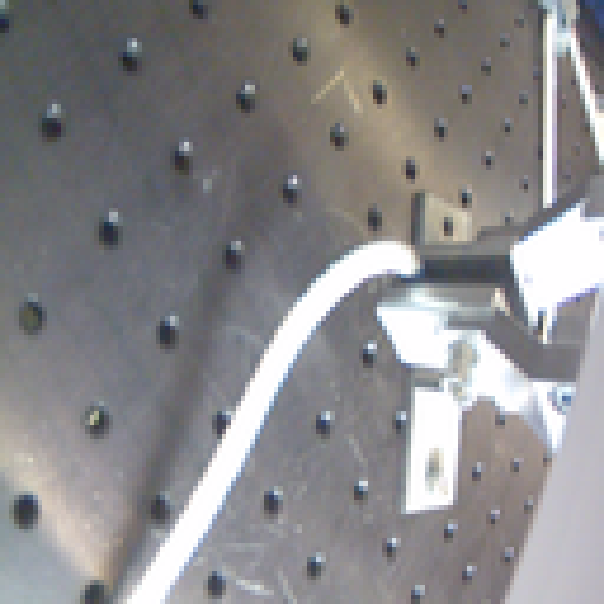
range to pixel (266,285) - 14.4 cm
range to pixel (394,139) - 17.7 cm
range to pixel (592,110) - 30.2 cm
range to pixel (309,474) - 15.2 cm
